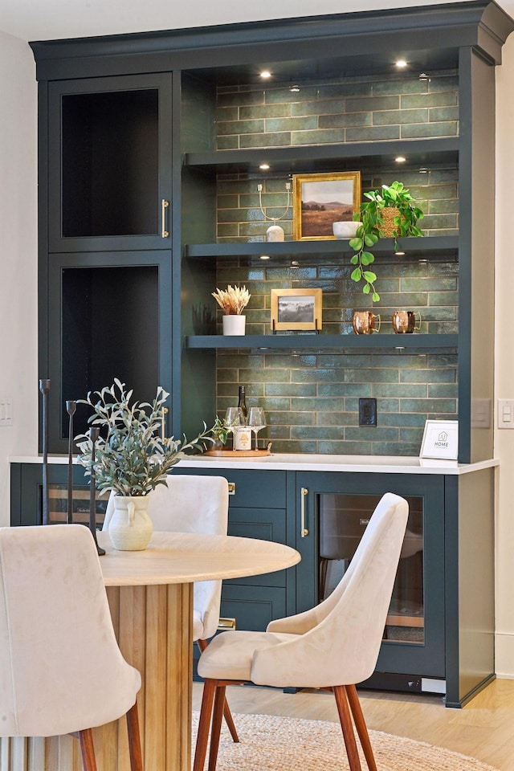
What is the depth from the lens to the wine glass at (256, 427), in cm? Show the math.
Edges: (252, 407), (256, 450)
Actual size across the view ≈ 19.2 cm
Apparent size = √((256 - 252)² + (450 - 407)²) = 43 px
Focal length ≈ 1030 px
Depth = focal length · actual size / apparent size = 1030 · 19.2 / 43 = 459.9 cm
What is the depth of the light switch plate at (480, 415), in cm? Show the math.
Edges: (481, 398), (481, 429)
Actual size across the view ≈ 12.2 cm
Apparent size = 429 - 398 = 31 px
Depth = focal length · actual size / apparent size = 1030 · 12.2 / 31 = 405.4 cm
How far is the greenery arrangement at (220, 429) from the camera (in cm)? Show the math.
Edges: (217, 416), (217, 447)
Actual size across the view ≈ 13.5 cm
Apparent size = 447 - 416 = 31 px
Depth = focal length · actual size / apparent size = 1030 · 13.5 / 31 = 448.5 cm
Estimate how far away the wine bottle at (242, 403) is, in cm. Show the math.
Edges: (240, 385), (244, 425)
Actual size across the view ≈ 17.6 cm
Apparent size = √((244 - 240)² + (425 - 385)²) = 40 px
Depth = focal length · actual size / apparent size = 1030 · 17.6 / 40 = 453.2 cm
